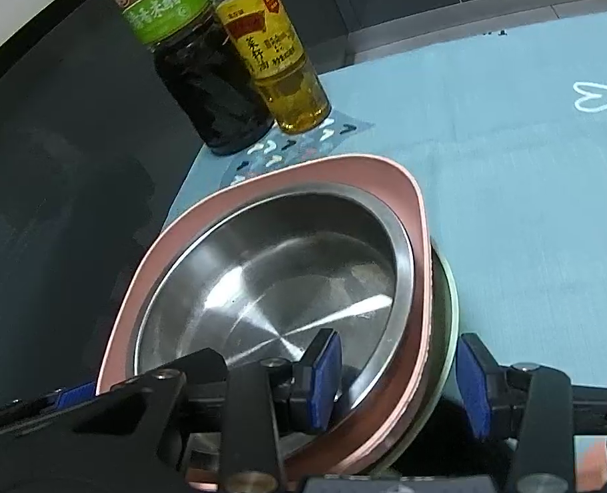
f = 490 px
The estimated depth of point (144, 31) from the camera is 38 centimeters.
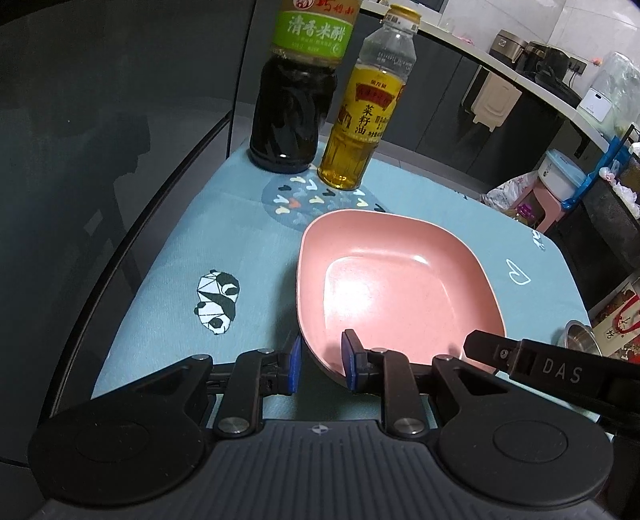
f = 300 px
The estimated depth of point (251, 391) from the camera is 8 centimeters.
